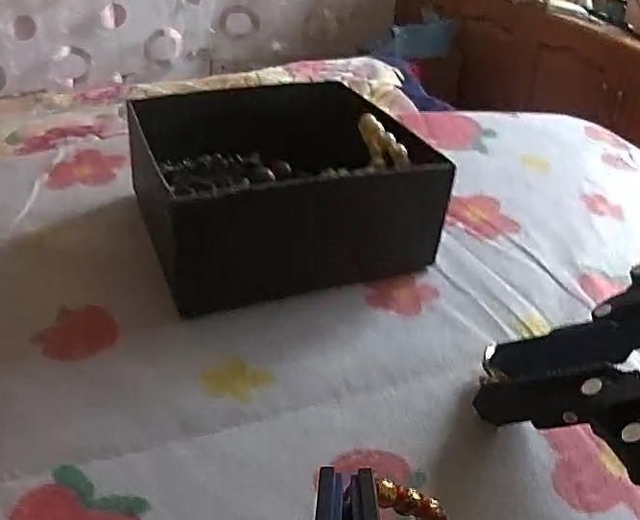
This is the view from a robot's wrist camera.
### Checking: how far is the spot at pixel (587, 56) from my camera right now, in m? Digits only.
1.488

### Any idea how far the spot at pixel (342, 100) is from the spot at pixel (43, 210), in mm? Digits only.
184

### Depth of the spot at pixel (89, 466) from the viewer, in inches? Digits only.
7.0

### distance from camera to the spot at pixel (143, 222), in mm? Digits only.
308

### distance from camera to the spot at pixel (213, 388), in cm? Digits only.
21.1

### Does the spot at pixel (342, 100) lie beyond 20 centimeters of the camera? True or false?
true

